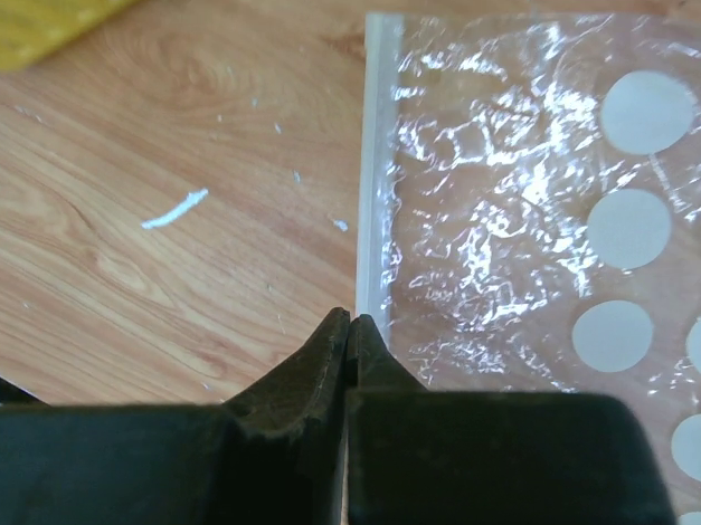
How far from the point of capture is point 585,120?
177 millimetres

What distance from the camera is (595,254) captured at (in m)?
0.18

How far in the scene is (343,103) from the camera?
0.622ft

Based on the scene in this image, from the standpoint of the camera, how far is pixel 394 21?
0.18 metres

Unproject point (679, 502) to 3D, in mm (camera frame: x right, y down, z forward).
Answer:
(132, 97, 186)

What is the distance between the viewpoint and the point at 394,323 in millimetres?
197

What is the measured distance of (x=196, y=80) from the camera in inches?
7.80

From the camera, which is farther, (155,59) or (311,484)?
(155,59)

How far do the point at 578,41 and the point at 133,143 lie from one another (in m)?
0.18

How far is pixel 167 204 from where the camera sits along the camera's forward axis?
20.6 cm

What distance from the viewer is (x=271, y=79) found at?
193mm

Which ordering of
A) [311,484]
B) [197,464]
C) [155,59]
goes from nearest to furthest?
1. [197,464]
2. [311,484]
3. [155,59]

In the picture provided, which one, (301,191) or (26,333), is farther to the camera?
(26,333)

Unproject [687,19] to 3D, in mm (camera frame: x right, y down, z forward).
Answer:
(121, -88, 166)

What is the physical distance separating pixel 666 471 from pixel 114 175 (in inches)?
10.20

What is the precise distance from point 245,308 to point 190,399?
0.05 metres

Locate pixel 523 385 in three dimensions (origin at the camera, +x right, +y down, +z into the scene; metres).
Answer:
(0.071, 0.050, 0.192)

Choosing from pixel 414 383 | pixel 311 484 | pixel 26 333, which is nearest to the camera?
pixel 311 484

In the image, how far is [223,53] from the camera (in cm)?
19.5

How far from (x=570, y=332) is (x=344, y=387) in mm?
127

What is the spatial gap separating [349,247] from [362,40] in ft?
0.27

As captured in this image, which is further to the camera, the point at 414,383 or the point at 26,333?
the point at 26,333

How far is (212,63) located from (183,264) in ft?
0.28
